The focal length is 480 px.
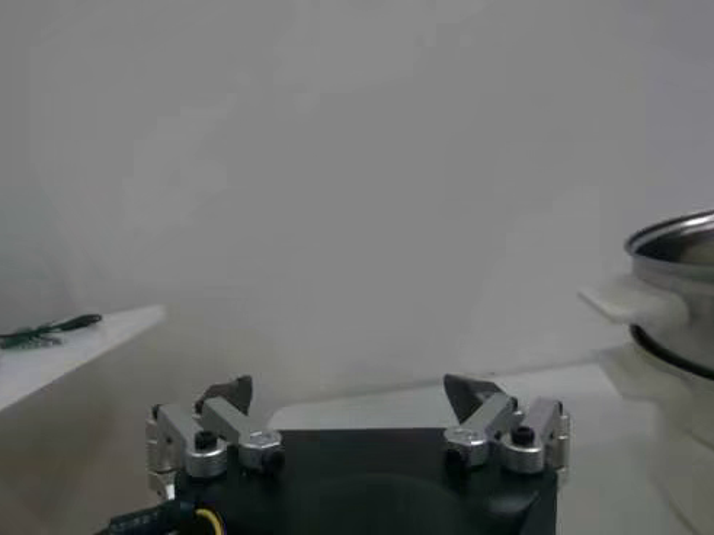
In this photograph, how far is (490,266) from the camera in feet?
2.282

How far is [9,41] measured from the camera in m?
0.707

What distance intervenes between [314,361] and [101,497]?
0.503 metres

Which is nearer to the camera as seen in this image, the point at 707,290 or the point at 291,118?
the point at 707,290

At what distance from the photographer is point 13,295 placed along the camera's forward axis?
0.785m

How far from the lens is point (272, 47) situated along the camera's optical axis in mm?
671

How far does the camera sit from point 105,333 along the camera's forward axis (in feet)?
1.826

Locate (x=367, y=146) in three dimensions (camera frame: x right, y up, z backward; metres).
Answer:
(0.013, 0.172, -0.683)

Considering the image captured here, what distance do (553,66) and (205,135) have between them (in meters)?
0.491

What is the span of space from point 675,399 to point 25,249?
2.940ft

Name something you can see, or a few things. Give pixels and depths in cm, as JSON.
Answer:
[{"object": "side table", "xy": [29, 356], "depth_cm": 49.5}]

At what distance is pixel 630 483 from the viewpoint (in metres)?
0.444

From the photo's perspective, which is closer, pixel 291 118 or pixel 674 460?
pixel 674 460

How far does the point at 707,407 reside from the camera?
32.2 centimetres

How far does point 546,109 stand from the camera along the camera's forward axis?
65.4 centimetres

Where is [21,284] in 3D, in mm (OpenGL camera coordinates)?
(-579, -29, -779)

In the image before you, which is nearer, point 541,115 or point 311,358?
point 541,115

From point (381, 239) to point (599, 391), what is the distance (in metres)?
0.343
